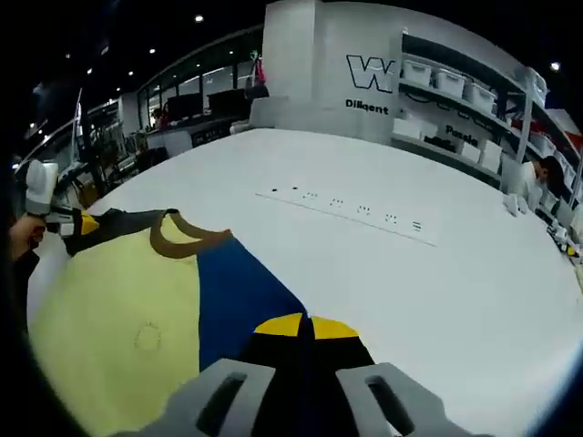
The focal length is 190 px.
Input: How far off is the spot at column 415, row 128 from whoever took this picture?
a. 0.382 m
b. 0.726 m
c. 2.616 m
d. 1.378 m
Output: d
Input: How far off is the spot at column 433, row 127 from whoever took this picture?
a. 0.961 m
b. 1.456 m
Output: b
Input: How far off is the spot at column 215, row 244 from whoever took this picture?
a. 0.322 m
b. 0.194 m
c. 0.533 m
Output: b
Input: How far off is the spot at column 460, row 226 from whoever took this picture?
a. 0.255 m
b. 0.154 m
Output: a
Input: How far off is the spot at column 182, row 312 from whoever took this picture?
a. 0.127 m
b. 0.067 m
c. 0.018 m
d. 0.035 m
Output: a
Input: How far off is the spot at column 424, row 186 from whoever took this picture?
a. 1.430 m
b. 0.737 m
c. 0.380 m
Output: c
